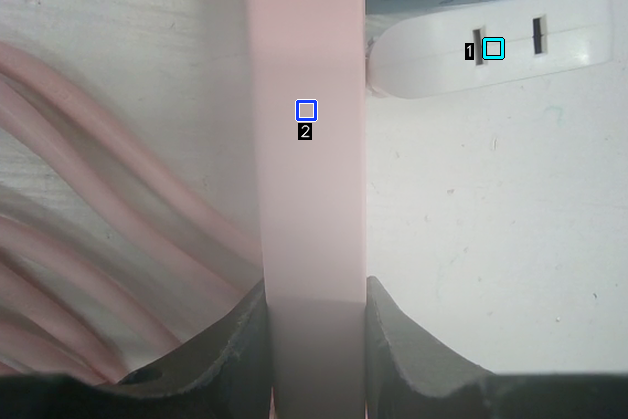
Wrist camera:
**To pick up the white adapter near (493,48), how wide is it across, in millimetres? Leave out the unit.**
16

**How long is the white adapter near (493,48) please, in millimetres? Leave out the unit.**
52

